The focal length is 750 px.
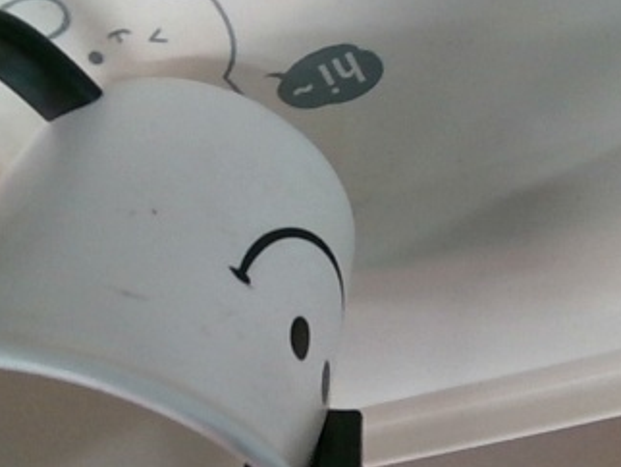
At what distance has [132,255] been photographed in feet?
0.42

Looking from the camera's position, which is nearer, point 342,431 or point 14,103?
point 342,431

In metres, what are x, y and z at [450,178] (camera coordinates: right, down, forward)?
(0.039, -0.016, 0.208)

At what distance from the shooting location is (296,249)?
5.97 inches

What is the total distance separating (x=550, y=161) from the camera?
7.99 inches

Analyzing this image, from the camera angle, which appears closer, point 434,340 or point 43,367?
point 43,367

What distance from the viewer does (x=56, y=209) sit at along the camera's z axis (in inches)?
5.25

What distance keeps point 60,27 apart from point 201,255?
0.09m

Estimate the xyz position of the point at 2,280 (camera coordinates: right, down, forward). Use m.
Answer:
(-0.048, 0.007, 0.121)

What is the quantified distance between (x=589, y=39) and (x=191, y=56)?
0.10 metres

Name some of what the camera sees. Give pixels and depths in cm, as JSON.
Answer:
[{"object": "cup", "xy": [151, 278], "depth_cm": 12.5}]

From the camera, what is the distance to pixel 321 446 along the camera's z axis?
147 mm

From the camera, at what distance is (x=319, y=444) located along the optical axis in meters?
0.15

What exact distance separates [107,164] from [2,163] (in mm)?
81

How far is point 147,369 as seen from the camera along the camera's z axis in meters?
0.11

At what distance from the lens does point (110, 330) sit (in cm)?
11.6

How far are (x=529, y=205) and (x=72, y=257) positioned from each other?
5.30 inches

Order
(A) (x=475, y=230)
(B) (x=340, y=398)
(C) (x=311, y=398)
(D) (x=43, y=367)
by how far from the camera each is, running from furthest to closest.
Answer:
(B) (x=340, y=398)
(A) (x=475, y=230)
(C) (x=311, y=398)
(D) (x=43, y=367)
